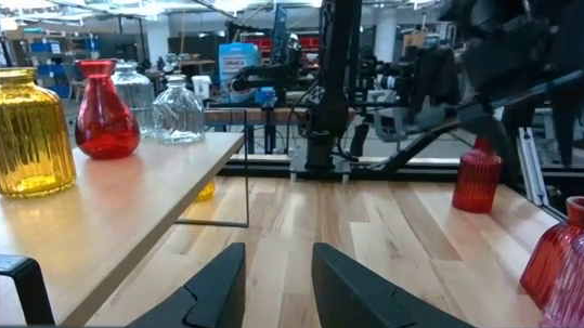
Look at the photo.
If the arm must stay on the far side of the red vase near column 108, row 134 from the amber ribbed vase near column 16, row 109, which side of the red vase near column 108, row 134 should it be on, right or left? right
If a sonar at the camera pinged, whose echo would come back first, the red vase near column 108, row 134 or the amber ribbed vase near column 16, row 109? the amber ribbed vase
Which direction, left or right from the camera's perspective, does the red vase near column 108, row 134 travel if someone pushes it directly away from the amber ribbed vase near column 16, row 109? right
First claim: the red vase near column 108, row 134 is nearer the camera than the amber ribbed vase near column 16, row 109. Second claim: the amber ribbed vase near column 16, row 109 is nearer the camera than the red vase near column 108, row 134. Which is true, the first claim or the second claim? the second claim
